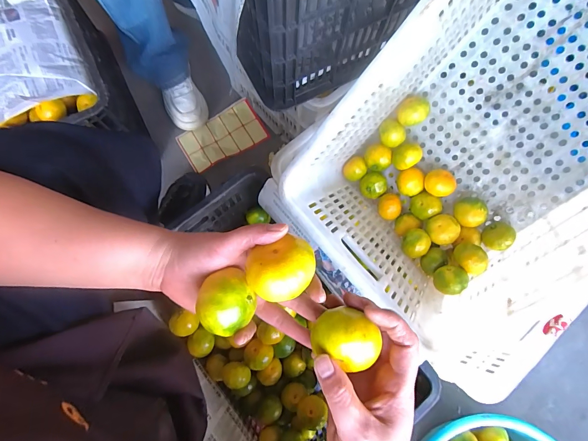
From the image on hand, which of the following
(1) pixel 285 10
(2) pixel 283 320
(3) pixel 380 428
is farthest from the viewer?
(1) pixel 285 10

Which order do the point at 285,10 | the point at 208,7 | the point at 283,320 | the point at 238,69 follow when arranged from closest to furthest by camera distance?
the point at 283,320 → the point at 285,10 → the point at 208,7 → the point at 238,69

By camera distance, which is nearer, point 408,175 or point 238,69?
point 408,175

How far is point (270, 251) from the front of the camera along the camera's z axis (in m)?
0.259

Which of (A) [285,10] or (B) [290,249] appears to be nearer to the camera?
(B) [290,249]

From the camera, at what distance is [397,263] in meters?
0.591

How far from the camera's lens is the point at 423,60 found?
48.4cm

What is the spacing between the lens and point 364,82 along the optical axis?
0.411 meters

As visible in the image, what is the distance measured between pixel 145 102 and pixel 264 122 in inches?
12.86

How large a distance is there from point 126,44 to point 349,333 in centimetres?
84.5

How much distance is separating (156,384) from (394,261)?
42.5 centimetres

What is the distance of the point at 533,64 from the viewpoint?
534 mm

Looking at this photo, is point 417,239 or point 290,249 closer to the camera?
point 290,249

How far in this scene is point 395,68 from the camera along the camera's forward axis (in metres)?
0.422

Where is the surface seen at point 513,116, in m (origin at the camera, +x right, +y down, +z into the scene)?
(0.384, -0.183, 0.562)

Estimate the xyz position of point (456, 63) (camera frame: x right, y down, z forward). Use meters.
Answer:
(0.294, -0.284, 0.582)

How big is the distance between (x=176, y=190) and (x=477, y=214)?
66.1cm

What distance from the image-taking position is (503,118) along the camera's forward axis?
0.569m

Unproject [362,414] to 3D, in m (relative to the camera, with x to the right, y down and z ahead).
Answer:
(0.051, 0.143, 0.237)

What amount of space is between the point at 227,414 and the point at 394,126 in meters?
0.626

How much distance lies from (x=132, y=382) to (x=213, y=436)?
185mm

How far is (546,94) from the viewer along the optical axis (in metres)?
0.536

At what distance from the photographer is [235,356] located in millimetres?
676
